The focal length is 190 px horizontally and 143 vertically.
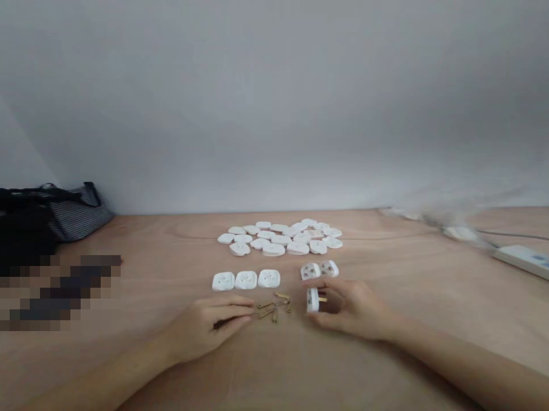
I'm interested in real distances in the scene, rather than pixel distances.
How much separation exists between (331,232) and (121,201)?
107.9cm

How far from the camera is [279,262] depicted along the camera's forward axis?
15.22 inches

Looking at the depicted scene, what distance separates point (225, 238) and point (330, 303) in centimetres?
31.6

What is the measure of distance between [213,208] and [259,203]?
0.811 feet

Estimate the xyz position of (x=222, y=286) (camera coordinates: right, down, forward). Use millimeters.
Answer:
(-93, 191, 325)

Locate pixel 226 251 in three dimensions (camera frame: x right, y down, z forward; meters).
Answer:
(-0.112, 0.143, 0.425)

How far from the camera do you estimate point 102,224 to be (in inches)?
23.22

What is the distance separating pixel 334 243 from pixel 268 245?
15.9 centimetres

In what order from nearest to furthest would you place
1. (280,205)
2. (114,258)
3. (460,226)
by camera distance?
(114,258), (460,226), (280,205)

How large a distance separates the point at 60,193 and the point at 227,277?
0.533 m

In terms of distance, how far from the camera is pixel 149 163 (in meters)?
0.934

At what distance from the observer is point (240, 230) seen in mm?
523

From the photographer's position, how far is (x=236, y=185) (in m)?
0.948

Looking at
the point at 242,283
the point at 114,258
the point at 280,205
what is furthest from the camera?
the point at 280,205

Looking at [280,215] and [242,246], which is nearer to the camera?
[242,246]

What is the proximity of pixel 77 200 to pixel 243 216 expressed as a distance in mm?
471

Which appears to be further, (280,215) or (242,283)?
(280,215)

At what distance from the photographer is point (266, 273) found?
0.354 metres

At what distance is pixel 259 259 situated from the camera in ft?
1.302

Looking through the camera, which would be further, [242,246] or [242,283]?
[242,246]

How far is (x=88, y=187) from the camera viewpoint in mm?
601

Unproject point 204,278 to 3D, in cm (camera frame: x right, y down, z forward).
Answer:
(-13.3, 18.5, 34.6)

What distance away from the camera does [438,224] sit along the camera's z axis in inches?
22.17
